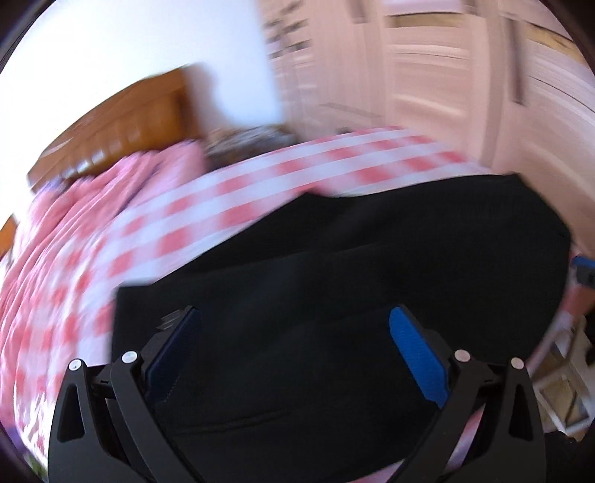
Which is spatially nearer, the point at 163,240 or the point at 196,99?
the point at 163,240

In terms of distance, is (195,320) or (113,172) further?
(113,172)

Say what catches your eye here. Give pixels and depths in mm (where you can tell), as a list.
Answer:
- black pants (372,260)
- rumpled pink duvet (123,182): 833 mm

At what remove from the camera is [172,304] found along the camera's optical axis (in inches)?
8.11

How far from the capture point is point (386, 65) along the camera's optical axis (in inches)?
18.57

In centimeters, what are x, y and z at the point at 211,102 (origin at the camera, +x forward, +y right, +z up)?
(135.1, -62.2, 103.2)

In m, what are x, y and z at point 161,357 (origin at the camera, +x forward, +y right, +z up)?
(0.070, -0.052, -0.044)

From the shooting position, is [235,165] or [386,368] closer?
[386,368]

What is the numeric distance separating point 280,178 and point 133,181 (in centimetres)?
87.1

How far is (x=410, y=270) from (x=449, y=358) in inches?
5.91

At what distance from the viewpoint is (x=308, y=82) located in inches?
37.23

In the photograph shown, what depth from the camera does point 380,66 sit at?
494 mm

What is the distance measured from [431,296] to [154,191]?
0.945 metres

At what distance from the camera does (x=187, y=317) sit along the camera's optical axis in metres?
0.095

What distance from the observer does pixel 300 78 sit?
3.282 feet

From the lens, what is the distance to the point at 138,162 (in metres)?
0.980

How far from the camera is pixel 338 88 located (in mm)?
754

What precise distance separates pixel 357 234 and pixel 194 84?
1.685 meters
